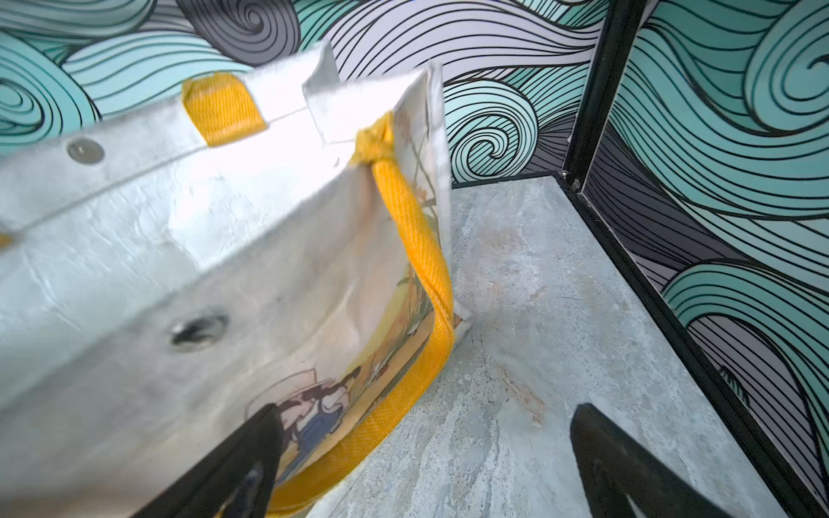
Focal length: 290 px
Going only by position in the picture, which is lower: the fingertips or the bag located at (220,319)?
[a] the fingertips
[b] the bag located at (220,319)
[a]
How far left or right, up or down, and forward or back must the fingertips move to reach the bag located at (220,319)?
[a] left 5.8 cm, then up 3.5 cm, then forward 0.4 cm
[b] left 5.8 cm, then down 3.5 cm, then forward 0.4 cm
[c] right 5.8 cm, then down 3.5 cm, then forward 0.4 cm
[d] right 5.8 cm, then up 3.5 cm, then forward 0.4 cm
[a]
